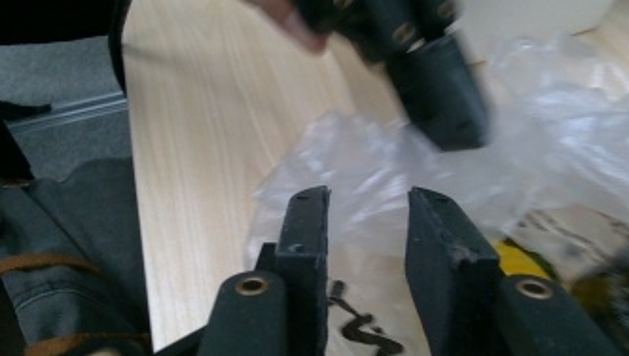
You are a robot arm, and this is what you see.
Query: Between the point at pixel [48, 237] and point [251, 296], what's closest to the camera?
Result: Going with point [251, 296].
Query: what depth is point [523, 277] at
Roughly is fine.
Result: Point [523, 277] sits about 0.07 m away.
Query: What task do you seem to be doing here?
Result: It looks like handling the plastic bags on the table, though the exact goal isn't clear.
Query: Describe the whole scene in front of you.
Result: A pale wood-grain tabletop holds crumpled clear plastic bags, with something yellow and dark showing at the lower right. Two black gripper fingers reach in from the bottom, and another black jointed device is blurred near a hand at the top. On the left, past the table's edge, are dark denim-like fabric with brown straps and a grey floor.
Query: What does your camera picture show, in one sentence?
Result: It shows black gripper fingers over a light wooden table with clear plastic bags on it, with a hand and another black device at the top.
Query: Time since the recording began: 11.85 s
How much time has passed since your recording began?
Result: 11.85 seconds
